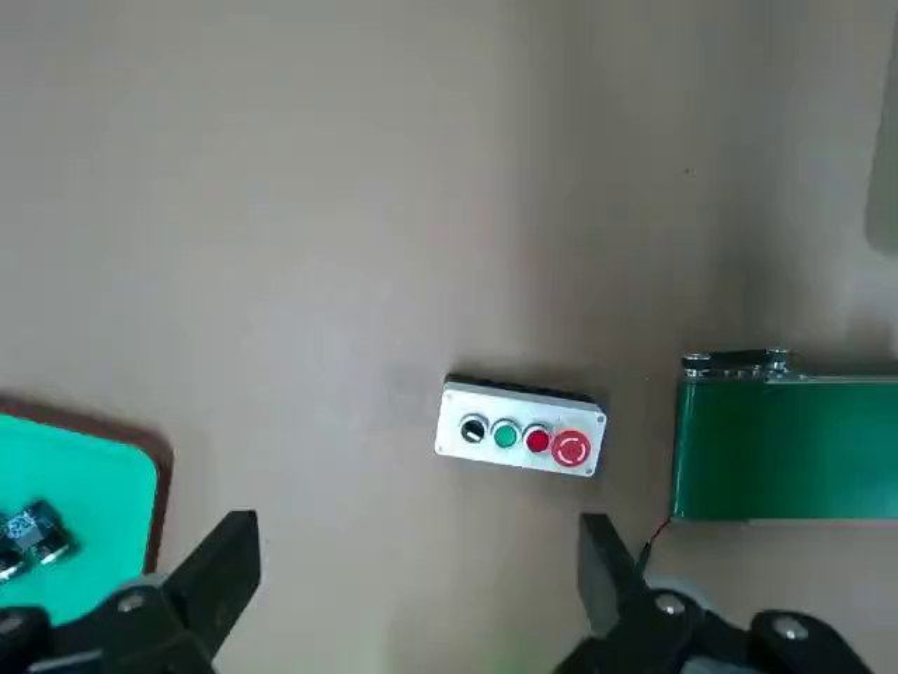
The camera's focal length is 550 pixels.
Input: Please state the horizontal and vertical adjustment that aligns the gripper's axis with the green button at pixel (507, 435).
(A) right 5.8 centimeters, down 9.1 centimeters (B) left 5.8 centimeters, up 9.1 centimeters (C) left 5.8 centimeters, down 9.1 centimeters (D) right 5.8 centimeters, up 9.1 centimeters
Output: A
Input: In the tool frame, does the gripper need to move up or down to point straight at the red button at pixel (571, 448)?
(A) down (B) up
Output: A
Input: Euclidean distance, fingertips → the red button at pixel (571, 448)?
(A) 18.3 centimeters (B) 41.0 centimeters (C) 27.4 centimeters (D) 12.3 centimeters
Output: B
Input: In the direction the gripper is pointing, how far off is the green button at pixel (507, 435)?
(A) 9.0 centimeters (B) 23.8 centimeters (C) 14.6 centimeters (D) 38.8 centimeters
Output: D
